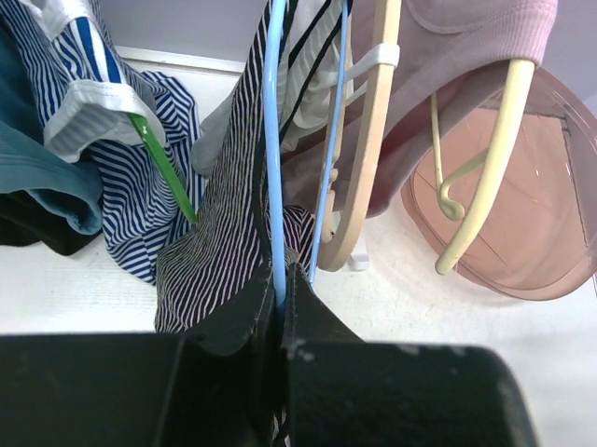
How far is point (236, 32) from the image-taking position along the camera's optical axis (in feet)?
1.92

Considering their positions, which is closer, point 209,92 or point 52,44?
point 52,44

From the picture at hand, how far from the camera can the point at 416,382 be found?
31mm

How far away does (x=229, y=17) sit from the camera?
556 millimetres

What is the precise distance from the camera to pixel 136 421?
0.096 feet

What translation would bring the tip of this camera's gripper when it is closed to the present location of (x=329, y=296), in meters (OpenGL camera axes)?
(0.058, -0.093, -0.438)

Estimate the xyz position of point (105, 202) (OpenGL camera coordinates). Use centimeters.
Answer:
(-22.7, 3.0, -43.3)

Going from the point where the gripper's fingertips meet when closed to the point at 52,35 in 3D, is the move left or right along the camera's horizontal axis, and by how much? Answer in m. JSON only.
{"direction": "left", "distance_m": 0.118}

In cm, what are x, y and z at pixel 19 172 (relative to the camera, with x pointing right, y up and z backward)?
(-15.1, 3.0, -19.7)

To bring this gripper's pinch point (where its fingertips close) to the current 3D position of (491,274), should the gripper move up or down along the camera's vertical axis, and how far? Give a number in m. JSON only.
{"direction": "down", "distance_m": 0.067}

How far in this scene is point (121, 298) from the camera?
0.51 metres

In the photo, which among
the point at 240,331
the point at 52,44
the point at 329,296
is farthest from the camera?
the point at 329,296

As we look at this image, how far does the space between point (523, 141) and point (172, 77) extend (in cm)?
68.9

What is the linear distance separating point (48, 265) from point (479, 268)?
68.9 cm

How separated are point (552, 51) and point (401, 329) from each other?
22.08 inches

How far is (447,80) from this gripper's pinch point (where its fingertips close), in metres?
0.15

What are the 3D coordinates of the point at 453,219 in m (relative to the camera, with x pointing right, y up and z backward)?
(0.093, 0.005, -0.217)

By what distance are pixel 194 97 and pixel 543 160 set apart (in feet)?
2.27

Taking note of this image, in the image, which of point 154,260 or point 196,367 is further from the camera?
point 154,260

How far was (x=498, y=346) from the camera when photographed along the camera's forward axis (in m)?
0.64

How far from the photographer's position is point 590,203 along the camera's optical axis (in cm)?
66.3

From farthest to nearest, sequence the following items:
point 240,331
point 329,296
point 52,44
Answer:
point 329,296
point 52,44
point 240,331

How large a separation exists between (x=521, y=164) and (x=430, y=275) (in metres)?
0.33

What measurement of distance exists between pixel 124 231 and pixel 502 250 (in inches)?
25.43

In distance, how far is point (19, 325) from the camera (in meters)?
0.47

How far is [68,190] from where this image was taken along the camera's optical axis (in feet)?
0.89

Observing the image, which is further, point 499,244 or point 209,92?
point 499,244
